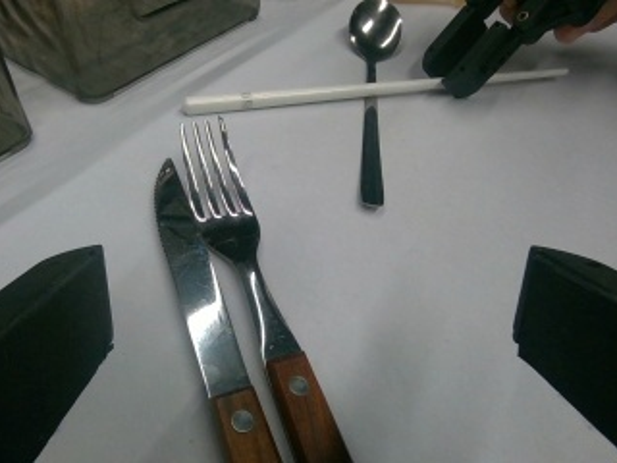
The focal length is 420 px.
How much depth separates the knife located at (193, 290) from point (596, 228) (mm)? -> approximately 64 mm
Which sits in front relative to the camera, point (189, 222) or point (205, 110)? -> point (189, 222)
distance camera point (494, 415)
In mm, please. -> approximately 139 mm
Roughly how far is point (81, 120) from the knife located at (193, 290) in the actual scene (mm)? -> approximately 115 mm
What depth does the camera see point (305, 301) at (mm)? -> approximately 153 mm
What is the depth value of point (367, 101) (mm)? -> approximately 242 mm
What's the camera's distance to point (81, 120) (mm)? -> approximately 195 mm
